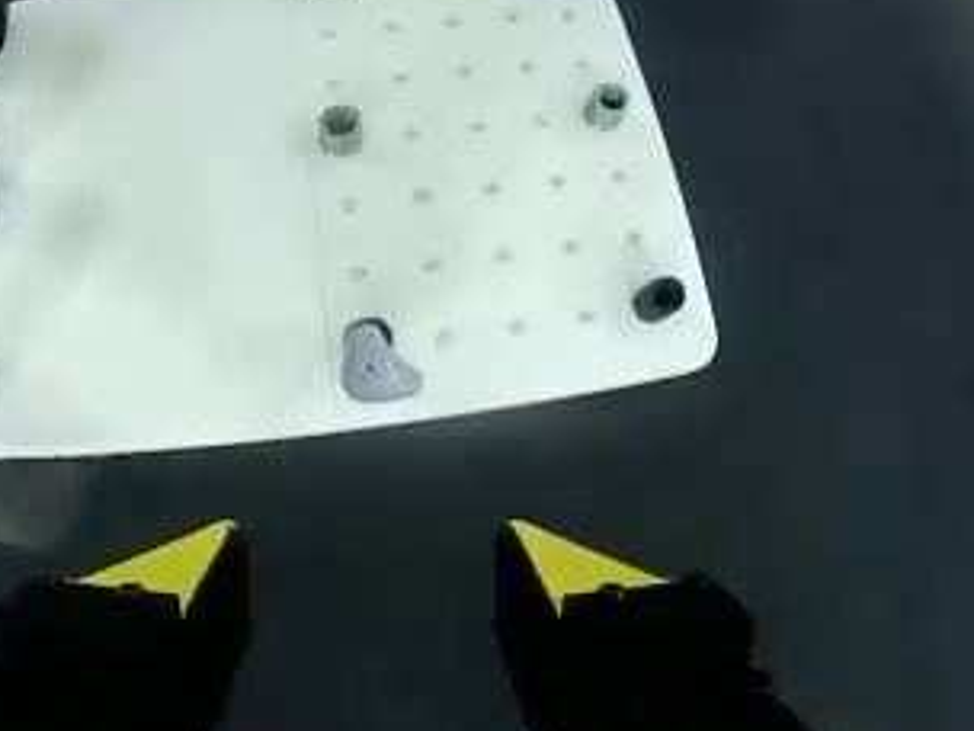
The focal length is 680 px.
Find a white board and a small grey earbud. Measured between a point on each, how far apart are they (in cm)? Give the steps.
White board: at (155, 216), depth ≈ 18.3 cm
Small grey earbud: at (379, 363), depth ≈ 14.3 cm
Offset in the image plane ≈ 7.4 cm
Depth offset = 18.3 - 14.3 = 4.0 cm
Straight-line distance = sqrt(offset in the image plane^2 + depth offset^2) = sqrt(7.4^2 + 4.0^2) = 8.4 cm
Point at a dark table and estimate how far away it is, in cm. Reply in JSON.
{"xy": [857, 508], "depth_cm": 17.3}
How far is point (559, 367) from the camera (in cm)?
17.7
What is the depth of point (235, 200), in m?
0.186
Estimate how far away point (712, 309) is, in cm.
18.8
